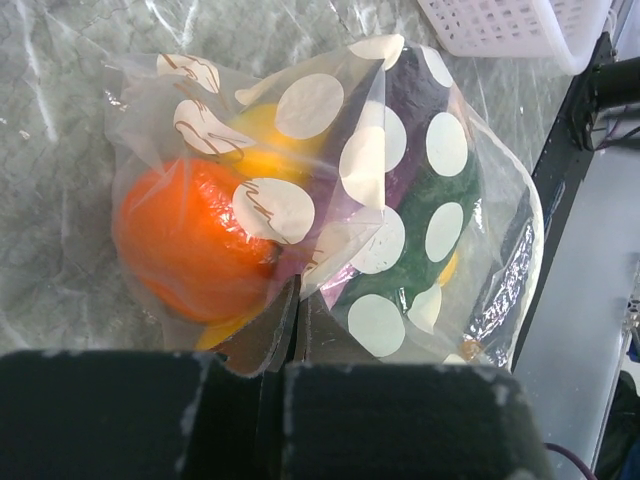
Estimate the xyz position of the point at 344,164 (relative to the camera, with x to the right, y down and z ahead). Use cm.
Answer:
(1.0, -3.0, 14.9)

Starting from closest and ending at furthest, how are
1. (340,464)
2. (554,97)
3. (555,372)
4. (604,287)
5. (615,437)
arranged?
(340,464) → (554,97) → (555,372) → (604,287) → (615,437)

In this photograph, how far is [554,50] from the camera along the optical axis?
261mm

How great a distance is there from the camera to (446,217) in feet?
0.613

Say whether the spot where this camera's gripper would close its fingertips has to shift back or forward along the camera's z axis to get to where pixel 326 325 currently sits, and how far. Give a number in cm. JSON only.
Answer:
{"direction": "back", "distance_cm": 5.1}

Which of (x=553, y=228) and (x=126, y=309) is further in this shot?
(x=553, y=228)

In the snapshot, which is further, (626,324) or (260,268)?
(626,324)

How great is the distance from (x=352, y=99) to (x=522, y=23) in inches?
7.13

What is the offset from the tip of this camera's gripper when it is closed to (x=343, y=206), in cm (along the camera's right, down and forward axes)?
(1.5, -3.1, -0.1)

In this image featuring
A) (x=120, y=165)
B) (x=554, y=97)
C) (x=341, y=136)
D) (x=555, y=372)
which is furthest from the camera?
(x=555, y=372)

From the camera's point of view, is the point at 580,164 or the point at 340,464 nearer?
the point at 340,464

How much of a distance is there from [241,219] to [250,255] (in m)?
0.015

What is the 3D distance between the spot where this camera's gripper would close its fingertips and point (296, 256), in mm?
13

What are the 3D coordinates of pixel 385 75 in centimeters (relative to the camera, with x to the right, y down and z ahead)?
(2.8, -7.0, 16.4)

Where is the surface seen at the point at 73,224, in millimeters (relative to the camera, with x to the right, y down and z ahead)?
(-116, -9, 184)

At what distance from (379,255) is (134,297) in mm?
129

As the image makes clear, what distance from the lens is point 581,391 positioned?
2.092 ft

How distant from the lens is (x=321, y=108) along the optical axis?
0.163m

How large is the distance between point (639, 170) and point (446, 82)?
0.823 metres

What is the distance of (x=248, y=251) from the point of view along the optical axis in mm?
152

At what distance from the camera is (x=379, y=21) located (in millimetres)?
302

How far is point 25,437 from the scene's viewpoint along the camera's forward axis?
0.030 meters

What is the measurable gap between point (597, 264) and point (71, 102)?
75.5 cm

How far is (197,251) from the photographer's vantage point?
0.154 m

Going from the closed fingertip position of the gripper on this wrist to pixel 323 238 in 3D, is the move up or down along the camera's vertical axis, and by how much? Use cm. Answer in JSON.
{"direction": "up", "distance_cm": 1.9}

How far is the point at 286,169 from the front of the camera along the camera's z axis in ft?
0.517

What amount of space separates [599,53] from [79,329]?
2.415 feet
